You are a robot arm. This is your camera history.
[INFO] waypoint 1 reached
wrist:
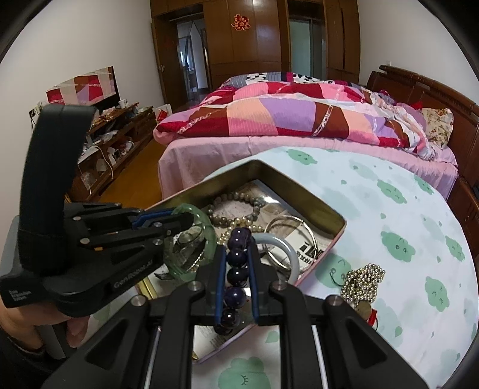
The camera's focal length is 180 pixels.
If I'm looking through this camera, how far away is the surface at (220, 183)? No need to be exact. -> I'd say 9 inches.
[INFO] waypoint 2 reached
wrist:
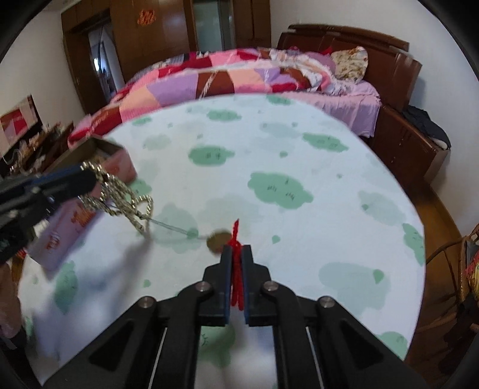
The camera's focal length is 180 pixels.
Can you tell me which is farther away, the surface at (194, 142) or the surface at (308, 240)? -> The surface at (194, 142) is the more distant one.
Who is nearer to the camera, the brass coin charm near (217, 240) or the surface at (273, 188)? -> The brass coin charm near (217, 240), I think.
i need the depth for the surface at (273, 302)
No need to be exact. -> That's 3 inches.
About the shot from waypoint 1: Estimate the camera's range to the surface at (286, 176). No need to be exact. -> Maybe 8 inches.
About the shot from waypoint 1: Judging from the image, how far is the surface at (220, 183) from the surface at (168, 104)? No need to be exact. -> Looks like 121 inches.
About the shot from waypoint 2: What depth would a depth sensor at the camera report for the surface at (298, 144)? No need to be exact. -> Approximately 9 inches.
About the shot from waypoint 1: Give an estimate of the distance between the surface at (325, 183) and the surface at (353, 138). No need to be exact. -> I'd say 25 inches.
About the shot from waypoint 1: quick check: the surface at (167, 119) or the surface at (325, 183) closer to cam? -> Pretty sure it's the surface at (325, 183).
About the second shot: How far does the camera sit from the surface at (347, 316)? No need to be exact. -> The surface at (347, 316) sits about 2 inches away.
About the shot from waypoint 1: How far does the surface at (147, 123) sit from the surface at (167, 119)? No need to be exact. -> roughly 55 inches
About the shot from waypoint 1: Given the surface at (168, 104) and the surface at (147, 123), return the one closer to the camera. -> the surface at (147, 123)
